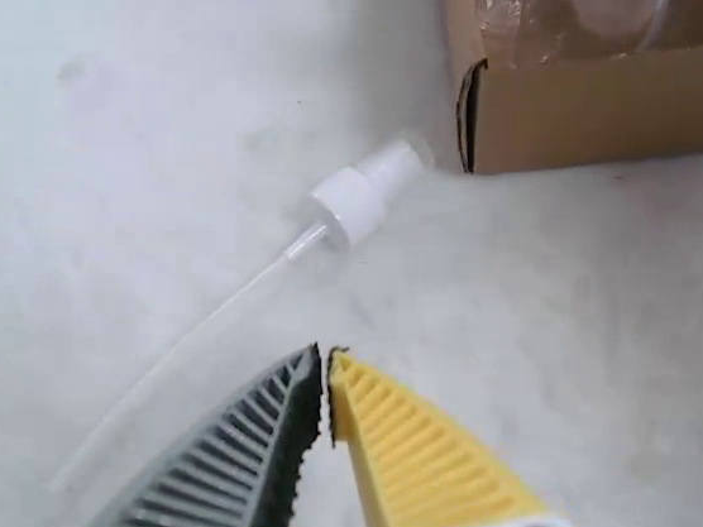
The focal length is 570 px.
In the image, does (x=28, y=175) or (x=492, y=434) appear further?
(x=28, y=175)

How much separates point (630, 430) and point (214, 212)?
15.0 centimetres

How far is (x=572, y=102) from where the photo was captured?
0.170m

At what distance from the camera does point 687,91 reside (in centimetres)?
16.7

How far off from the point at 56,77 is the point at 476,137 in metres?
0.183

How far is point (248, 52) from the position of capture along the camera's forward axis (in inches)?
9.45

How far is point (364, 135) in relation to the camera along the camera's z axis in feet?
0.703

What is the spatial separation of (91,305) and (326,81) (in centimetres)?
12.2

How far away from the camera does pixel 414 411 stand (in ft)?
0.356

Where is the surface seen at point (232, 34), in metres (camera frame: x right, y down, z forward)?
(-0.051, -0.099, 0.246)

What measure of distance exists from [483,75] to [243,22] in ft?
0.437

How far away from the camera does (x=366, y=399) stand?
0.112 metres

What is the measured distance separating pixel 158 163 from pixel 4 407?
3.86 inches

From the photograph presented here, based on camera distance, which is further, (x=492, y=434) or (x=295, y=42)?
(x=295, y=42)

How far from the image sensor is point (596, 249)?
0.603ft

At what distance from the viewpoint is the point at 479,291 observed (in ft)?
0.598

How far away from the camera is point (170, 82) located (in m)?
0.237

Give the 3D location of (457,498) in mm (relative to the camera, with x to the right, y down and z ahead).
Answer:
(16, 36, 87)

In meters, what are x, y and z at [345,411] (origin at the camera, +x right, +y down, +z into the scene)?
(-0.001, 0.029, 0.114)

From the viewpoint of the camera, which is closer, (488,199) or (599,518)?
(599,518)

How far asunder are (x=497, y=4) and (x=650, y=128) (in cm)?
8.6
